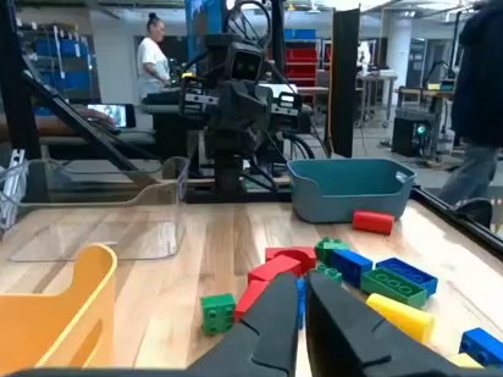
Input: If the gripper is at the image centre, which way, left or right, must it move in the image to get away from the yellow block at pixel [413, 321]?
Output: Left.
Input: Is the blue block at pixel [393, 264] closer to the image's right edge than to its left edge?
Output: Yes.
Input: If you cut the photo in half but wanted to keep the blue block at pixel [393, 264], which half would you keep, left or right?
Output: Right.
